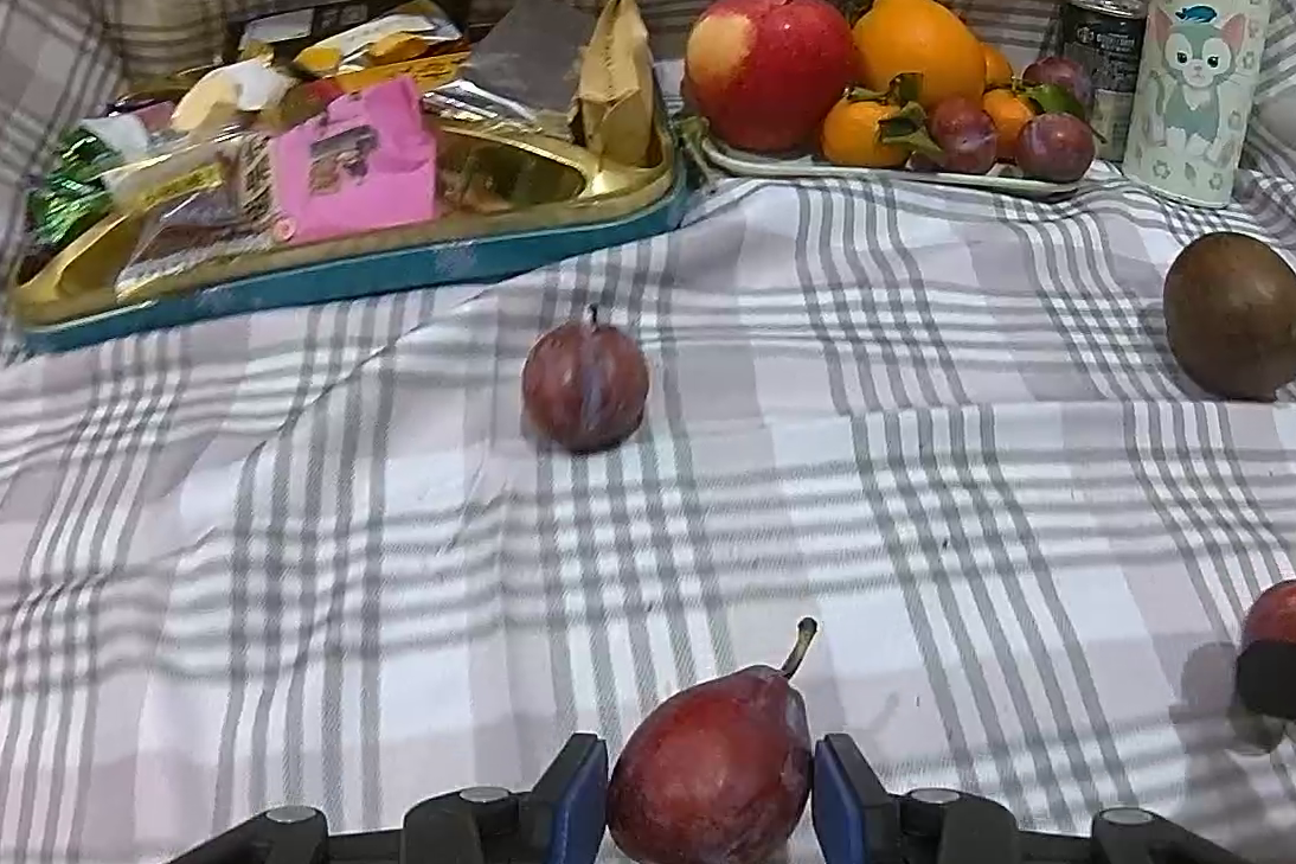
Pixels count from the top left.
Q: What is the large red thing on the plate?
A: An apple
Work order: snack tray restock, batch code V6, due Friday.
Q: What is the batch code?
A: V6
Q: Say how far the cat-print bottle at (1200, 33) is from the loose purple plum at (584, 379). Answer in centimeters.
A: 35.2 centimetres
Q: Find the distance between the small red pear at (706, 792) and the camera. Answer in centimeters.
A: 13.6 centimetres
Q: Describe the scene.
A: A gripper is at a reddish, pear-shaped fruit on a plaid cloth, with a few other fruits lying around. At the back are a gold-and-teal tray of wrapped snacks and a plate of fruit. A can and a pale green cat-print container stand beside the plate.
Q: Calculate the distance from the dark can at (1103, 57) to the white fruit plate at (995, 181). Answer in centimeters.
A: 13.3 centimetres
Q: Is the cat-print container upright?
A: Yes, it is standing upright.
